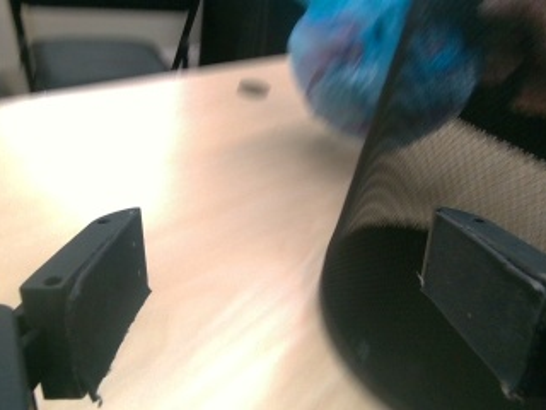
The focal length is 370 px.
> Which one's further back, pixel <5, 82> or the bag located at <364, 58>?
Pixel <5, 82>, it's more distant.
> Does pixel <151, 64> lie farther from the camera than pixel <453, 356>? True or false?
true
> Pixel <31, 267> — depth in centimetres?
It's 26.0 cm away.
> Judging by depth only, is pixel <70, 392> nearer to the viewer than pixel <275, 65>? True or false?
true
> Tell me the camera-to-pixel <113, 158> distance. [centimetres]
About 37.3 cm.
